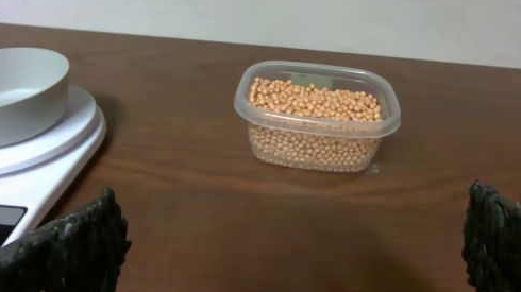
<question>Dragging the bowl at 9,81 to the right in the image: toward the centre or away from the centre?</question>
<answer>Toward the centre</answer>
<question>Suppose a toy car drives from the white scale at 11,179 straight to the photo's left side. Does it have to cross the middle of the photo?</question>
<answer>No</answer>
